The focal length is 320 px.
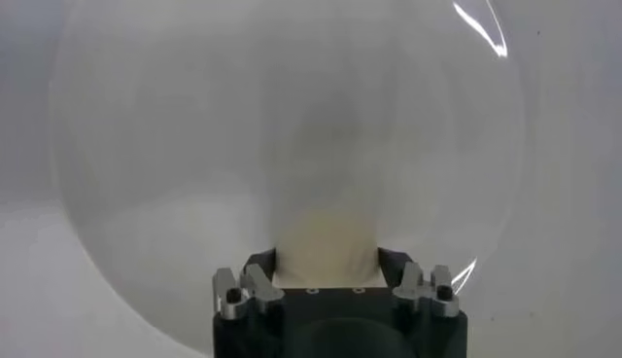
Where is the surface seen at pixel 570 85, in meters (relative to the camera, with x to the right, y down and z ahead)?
(0.223, -0.085, 0.278)

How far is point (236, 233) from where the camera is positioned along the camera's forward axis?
227 mm

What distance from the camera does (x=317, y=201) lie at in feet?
0.773

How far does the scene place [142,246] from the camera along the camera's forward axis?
0.210 m

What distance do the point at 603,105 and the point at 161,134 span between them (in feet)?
1.214

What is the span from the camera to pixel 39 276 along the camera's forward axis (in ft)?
0.684

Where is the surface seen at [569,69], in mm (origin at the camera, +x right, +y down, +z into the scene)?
(219, -97, 275)

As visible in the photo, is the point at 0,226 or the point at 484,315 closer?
the point at 0,226

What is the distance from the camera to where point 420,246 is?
0.253m

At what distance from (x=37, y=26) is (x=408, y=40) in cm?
23.9

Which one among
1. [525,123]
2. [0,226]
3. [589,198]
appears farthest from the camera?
[589,198]

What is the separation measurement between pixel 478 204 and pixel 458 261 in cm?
4.8

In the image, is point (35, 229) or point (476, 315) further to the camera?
point (476, 315)

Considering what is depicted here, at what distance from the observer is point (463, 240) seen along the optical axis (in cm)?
25.5

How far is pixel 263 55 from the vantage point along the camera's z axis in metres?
0.217

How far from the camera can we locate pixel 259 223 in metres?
0.229

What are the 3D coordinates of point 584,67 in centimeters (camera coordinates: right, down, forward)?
(23.5, -10.0, 27.9)

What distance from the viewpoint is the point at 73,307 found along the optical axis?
0.704ft

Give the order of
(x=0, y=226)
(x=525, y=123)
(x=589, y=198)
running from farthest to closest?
(x=589, y=198)
(x=525, y=123)
(x=0, y=226)

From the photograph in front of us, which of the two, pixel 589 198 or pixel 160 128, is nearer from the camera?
pixel 160 128

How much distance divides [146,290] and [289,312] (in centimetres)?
11.7

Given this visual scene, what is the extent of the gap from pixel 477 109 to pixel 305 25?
0.458 feet

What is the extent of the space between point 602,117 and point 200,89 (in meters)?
0.344
